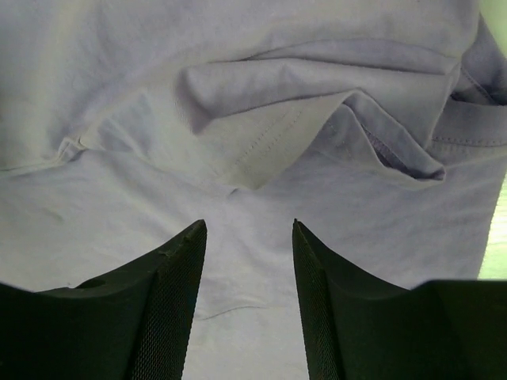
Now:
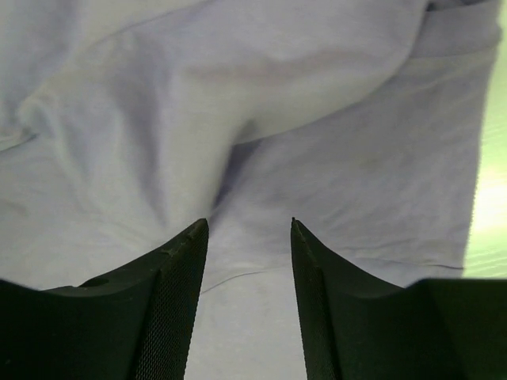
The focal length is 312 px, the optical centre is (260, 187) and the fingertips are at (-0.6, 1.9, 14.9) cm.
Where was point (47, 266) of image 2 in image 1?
[74, 269]
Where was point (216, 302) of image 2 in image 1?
[221, 327]
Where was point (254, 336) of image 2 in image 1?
[253, 361]
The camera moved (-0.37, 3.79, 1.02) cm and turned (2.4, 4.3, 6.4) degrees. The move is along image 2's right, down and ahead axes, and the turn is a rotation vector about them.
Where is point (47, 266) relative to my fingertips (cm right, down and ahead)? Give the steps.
In image 1: (74, 269)
Lens distortion: small
Without the rotation = (74, 269) rotated by (-2.4, -4.3, -6.4) degrees = (50, 311)
Disparity in y = 311 - 266 = 45 px
Pixels from centre = 311 - 187 = 124 px
Depth = (focal length * move down - pixels from centre * move ahead) / disparity = (312 * 3.79 - 124 * 1.02) / 45 = (1182.48 - 126.48) / 45 = 1056 / 45 = 23.5 cm
Right of the camera: about -16.3 cm
Down from the camera: about 6.1 cm
Offset = (right, down, depth) - fingertips = (-16.3, 6.1, 23.5) - (-0.6, 1.9, 14.9) = (-15.7, 4.2, 8.6) cm
Between the fingers? no
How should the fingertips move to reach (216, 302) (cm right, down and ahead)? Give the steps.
In image 1: (221, 327)
Lens distortion: small
Without the rotation = (221, 327) rotated by (-2.4, -4.3, -6.4) degrees = (213, 350)
Disparity in y = 350 - 302 = 48 px
Pixels from centre = 350 - 187 = 163 px
Depth = (focal length * move down - pixels from centre * move ahead) / disparity = (312 * 3.79 - 163 * 1.02) / 48 = (1182.48 - 166.26) / 48 = 1016.22 / 48 = 21.2 cm
Right of the camera = (x - centre x) * depth / focal length = (216 - 260) * 21.2 / 312 = -3.0 cm
Down from the camera = (y - centre y) * depth / focal length = (302 - 187) * 21.2 / 312 = 7.8 cm
Offset = (right, down, depth) - fingertips = (-3.0, 7.8, 21.2) - (-0.6, 1.9, 14.9) = (-2.4, 5.9, 6.3) cm
Between the fingers? no
